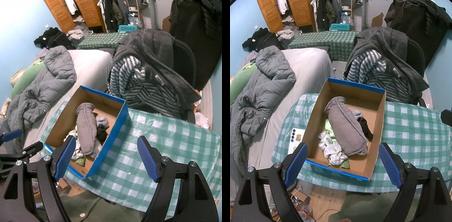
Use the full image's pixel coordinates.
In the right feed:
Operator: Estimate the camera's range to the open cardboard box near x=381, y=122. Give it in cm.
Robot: about 31.8 cm
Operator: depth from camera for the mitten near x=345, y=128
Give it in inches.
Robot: about 13.8 in
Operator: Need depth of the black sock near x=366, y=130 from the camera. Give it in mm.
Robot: about 365 mm
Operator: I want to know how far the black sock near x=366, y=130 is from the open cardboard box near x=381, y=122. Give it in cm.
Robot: about 6.7 cm
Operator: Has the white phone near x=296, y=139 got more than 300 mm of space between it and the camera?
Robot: yes
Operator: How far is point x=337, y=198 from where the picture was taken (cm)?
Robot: about 81.9 cm
